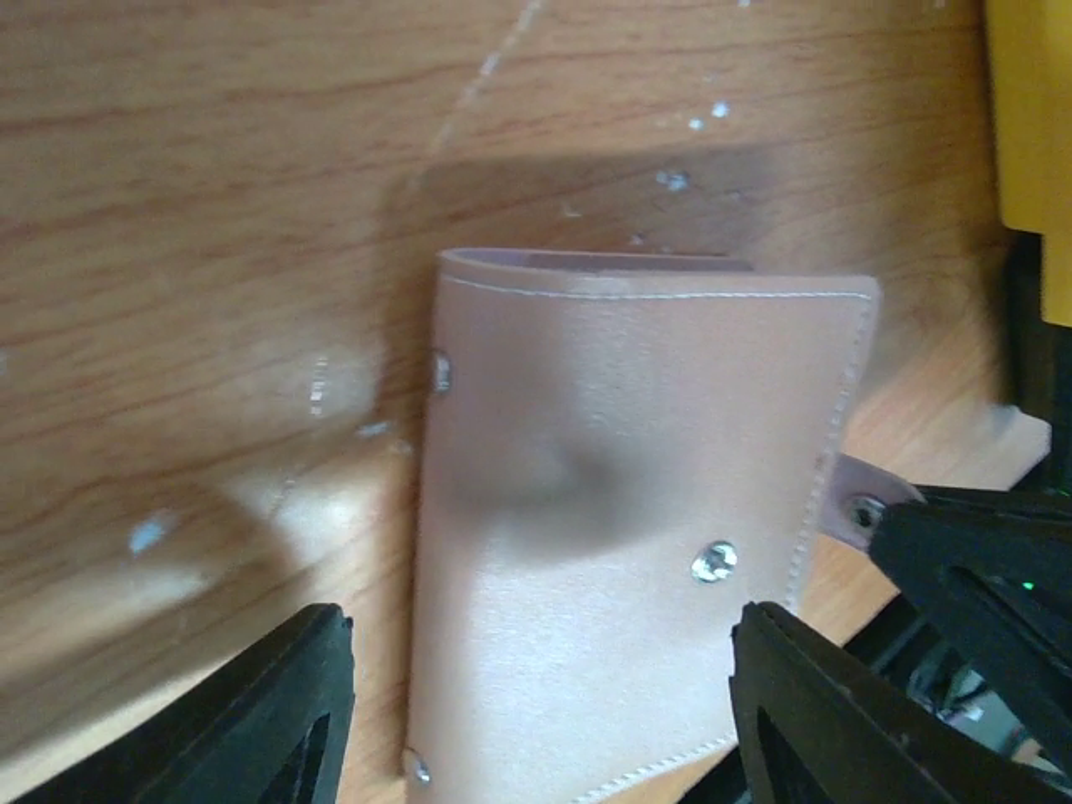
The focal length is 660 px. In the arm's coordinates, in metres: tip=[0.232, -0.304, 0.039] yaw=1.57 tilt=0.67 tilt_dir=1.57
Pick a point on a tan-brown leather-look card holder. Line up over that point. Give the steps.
Tan-brown leather-look card holder: at (639, 411)
Where the gripper would land: (505, 610)
Error right in the image ≈ 0.022 m
Error up in the image ≈ 0.030 m
Image right, in the arm's axes = (cos(yaw), sin(yaw)) = (cos(1.57), sin(1.57)) = (0.001, 1.000)
Image up, in the arm's axes = (-sin(yaw), cos(yaw)) = (-1.000, 0.001)
Move = error right * image right + error up * image up = 0.022 * (0.001, 1.000) + 0.030 * (-1.000, 0.001) = (-0.030, 0.022) m
Target = tip + move = (0.232, -0.304) + (-0.030, 0.022) = (0.202, -0.282) m
Distance to move = sqrt((-0.030)^2 + 0.022^2) = 0.037 m
Lined up to begin with (within 0.02 m)? 0.037 >= 0.02, so no
